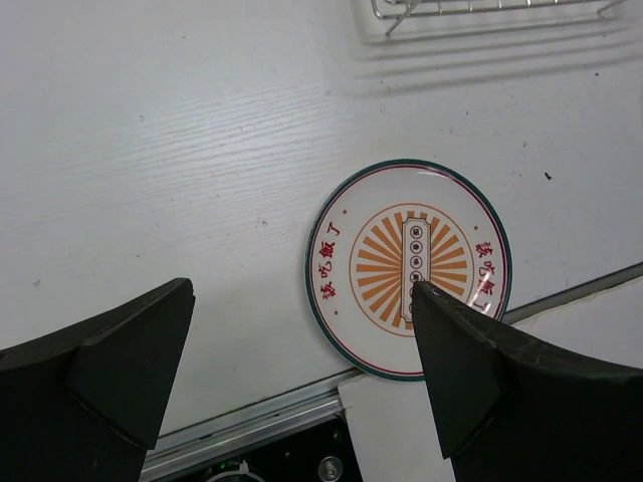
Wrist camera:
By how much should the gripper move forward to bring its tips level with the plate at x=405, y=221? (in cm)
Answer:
14.9cm
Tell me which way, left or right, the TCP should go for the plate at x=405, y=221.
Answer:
Right
